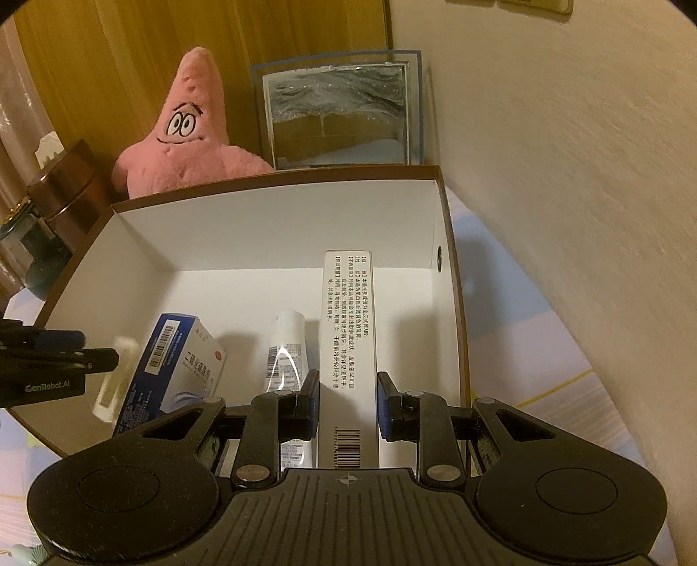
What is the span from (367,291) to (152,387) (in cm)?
17.2

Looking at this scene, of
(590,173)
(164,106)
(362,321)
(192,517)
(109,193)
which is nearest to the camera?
(192,517)

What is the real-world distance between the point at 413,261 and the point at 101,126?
450mm

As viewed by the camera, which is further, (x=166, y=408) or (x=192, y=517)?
(x=166, y=408)

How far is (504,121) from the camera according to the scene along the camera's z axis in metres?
0.25

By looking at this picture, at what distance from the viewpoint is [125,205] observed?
11.00 inches

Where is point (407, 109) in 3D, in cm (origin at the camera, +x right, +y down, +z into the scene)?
(7.3, -23.2, 33.7)

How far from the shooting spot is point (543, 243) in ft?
0.86

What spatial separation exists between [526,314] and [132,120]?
0.53 m

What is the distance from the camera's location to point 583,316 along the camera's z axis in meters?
0.23

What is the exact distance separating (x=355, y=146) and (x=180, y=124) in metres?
0.22

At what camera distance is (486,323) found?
272 mm

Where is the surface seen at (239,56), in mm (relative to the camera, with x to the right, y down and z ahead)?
(-139, -320, 318)

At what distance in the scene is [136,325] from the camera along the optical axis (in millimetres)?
316

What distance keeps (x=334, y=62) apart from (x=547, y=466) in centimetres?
43.1

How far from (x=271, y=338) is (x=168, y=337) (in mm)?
86

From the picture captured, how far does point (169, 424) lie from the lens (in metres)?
0.07

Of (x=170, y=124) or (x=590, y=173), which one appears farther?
(x=170, y=124)

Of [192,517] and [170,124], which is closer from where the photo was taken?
[192,517]

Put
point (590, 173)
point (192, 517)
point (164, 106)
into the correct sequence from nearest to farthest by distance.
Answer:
1. point (192, 517)
2. point (590, 173)
3. point (164, 106)

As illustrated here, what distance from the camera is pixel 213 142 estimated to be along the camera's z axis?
1.062 feet

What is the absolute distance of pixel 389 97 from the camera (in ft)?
1.09

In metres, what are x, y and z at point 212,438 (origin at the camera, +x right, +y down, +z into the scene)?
(-0.034, 0.035, 0.074)
